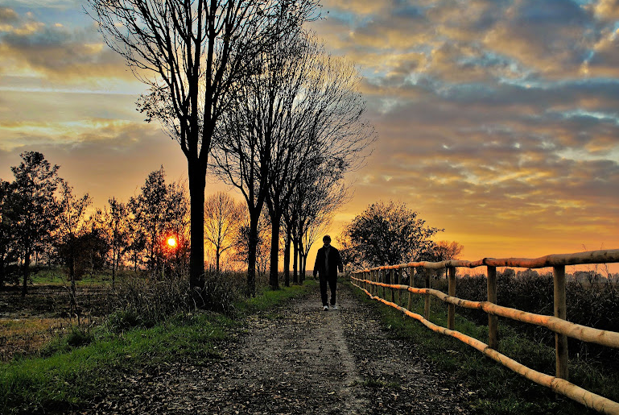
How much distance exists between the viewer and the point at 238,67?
46.9 ft

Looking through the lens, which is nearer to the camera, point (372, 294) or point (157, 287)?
point (157, 287)

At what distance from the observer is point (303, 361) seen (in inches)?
295

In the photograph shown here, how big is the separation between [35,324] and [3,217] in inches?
1020

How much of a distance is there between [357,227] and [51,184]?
28.8m

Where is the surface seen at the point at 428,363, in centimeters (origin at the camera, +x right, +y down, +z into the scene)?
(194, 254, 735)

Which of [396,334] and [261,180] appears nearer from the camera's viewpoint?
[396,334]

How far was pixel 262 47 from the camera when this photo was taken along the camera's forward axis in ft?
47.9

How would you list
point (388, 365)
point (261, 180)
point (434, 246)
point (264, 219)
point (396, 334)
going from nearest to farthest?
point (388, 365), point (396, 334), point (261, 180), point (434, 246), point (264, 219)

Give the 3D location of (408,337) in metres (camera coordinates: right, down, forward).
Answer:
(2.09, 2.74, 9.55)

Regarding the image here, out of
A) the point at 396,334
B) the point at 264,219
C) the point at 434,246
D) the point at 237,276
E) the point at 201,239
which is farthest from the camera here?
the point at 264,219

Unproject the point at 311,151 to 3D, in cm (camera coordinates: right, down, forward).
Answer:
(9, -325, 2598)

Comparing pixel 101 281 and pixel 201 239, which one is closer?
pixel 101 281

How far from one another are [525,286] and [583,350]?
622cm

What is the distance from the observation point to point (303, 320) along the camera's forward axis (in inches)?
501

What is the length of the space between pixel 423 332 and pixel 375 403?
4767mm

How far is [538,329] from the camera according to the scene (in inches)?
429

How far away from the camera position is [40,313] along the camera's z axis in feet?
79.4

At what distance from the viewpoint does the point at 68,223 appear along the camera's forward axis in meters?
42.8

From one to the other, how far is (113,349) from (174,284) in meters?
4.57

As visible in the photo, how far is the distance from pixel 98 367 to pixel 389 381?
13.4 feet

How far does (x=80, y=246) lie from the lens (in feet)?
139

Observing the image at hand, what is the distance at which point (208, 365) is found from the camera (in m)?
7.32
